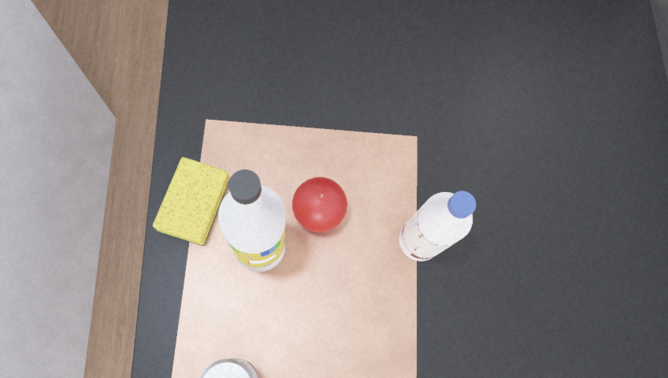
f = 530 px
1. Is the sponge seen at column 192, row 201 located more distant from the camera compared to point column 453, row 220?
yes
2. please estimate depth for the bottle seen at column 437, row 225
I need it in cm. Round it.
65
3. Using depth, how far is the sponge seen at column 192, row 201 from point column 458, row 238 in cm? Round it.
37
